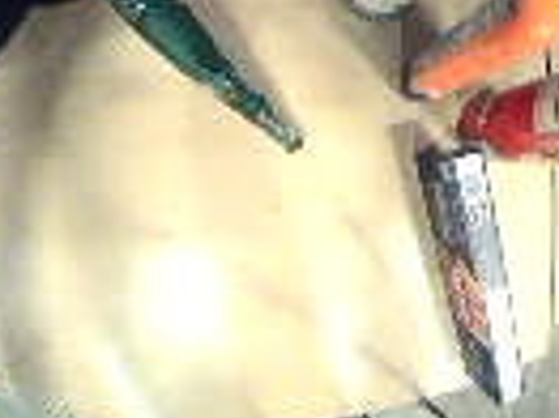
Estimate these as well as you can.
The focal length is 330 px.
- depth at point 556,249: 0.250 meters.
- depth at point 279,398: 0.286 meters.
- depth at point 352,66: 0.261 meters.
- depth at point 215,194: 0.269 meters.
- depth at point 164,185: 0.267 meters.
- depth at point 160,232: 0.271 meters.
